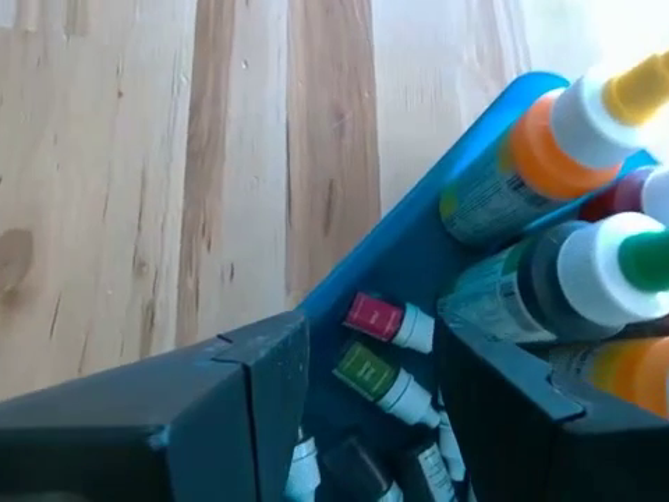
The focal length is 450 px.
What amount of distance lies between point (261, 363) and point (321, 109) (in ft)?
0.564

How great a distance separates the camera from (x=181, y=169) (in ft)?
0.653

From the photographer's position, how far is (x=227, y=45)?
21.7 cm

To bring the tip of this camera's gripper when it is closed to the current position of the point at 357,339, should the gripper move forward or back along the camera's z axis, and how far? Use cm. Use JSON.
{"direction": "forward", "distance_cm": 7.6}

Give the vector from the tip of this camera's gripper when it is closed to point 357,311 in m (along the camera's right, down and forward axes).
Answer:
(-0.002, 0.005, 0.069)

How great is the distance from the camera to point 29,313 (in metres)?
0.175

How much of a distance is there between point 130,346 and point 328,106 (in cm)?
13.9

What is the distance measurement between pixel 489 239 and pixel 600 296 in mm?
81

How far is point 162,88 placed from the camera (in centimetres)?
20.6

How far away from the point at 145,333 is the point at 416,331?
0.355 ft

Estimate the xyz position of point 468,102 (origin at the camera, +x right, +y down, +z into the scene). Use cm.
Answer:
(7.0, -7.7, 23.3)

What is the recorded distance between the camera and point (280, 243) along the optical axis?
0.199 meters

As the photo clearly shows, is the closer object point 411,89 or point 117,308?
point 117,308

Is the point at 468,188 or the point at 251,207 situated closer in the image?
the point at 468,188

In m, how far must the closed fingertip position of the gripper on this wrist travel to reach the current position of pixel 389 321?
0.070

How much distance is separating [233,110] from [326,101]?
45mm

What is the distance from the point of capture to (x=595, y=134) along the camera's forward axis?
0.123 meters

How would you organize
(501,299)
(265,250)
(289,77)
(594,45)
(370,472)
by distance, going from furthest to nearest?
(594,45) > (289,77) > (265,250) > (370,472) > (501,299)

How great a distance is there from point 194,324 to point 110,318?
0.107ft

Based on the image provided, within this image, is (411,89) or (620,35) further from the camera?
(620,35)

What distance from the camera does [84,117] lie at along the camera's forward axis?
19.7 centimetres

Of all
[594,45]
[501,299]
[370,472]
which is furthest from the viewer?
[594,45]

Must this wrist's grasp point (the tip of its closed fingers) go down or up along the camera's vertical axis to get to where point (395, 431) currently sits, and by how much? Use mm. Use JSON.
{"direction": "down", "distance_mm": 54}

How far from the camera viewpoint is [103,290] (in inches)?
7.15

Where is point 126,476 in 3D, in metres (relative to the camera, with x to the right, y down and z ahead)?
(-0.017, 0.018, 0.036)

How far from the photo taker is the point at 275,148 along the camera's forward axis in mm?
209

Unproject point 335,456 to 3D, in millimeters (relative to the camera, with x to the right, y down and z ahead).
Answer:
(0, 78, 170)
